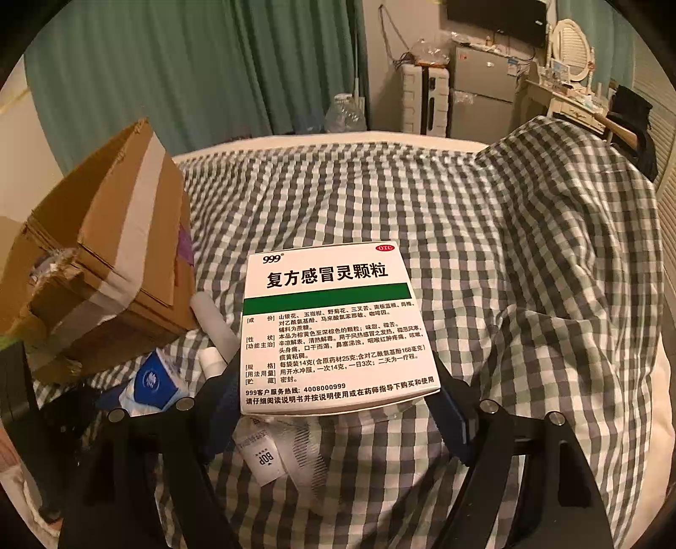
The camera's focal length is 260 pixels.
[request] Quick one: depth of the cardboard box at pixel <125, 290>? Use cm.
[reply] That's 14.1 centimeters.
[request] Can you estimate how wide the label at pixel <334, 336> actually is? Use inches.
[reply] It's about 2.9 inches across.
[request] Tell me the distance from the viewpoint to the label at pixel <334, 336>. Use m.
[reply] Its depth is about 0.099 meters.
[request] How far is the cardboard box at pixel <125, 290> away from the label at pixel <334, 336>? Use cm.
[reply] Approximately 15.7 centimeters.
